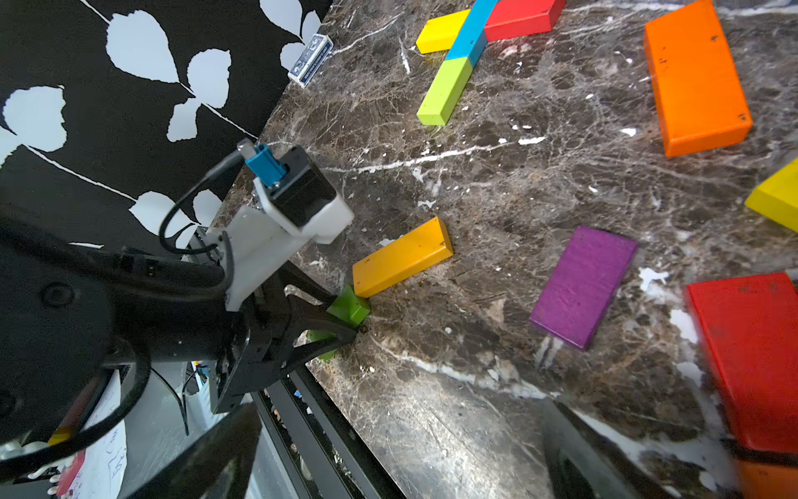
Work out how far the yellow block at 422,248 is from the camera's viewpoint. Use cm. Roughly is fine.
Around 22 centimetres.
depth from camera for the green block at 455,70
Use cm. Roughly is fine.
27 centimetres or so.
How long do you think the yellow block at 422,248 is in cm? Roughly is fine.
It's about 9 centimetres long.
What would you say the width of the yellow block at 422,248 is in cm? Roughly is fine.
Around 3 centimetres, I'd say.
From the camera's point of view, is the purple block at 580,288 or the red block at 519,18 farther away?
The red block is more distant.
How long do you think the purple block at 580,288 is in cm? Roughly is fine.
Roughly 6 centimetres at its longest.
